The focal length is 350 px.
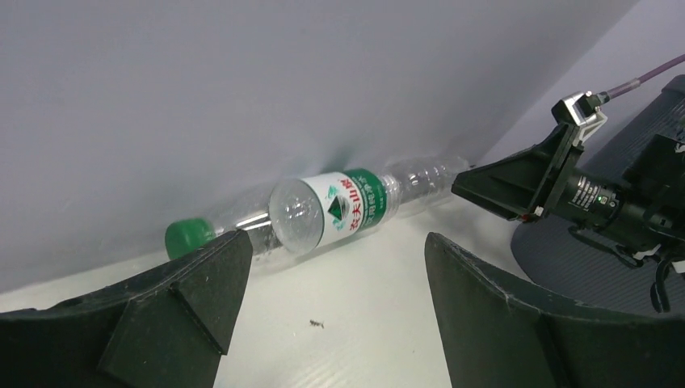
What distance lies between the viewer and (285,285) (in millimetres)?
279

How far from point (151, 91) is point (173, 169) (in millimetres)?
58

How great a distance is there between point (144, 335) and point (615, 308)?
589mm

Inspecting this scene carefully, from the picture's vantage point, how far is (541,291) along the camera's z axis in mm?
84

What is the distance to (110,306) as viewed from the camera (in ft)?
0.225

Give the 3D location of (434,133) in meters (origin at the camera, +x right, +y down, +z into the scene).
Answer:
(0.115, -0.085, 0.461)

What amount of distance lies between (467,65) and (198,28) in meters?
0.291

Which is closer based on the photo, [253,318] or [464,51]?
[253,318]

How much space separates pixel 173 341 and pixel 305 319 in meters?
0.190

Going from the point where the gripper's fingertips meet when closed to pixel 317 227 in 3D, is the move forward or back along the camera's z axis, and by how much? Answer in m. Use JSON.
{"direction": "forward", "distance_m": 0.119}

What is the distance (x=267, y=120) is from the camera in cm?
23.4

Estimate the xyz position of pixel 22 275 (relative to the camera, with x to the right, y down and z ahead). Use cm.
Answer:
(-18.1, 4.3, 19.3)

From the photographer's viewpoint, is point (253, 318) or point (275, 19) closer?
point (275, 19)

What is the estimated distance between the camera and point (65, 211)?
183mm

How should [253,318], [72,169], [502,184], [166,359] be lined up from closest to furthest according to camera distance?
[166,359] → [72,169] → [253,318] → [502,184]

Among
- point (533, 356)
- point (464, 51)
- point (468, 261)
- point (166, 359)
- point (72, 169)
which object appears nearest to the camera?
point (533, 356)

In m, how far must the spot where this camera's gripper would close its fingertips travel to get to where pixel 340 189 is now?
0.146

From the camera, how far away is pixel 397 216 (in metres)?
0.439

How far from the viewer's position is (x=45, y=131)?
14.8cm

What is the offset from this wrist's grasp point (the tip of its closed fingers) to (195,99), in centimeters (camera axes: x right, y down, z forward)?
(-7.6, -6.9, 3.6)

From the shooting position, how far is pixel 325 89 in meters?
0.248

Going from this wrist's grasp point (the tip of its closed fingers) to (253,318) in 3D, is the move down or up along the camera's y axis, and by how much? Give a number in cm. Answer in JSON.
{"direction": "down", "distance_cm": 6.8}

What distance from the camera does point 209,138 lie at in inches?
8.35

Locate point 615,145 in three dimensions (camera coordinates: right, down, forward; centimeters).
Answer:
(36.0, -7.0, 46.6)

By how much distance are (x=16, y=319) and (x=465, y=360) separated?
0.096 metres

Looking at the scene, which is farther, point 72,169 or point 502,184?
point 502,184

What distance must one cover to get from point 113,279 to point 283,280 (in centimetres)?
11.6
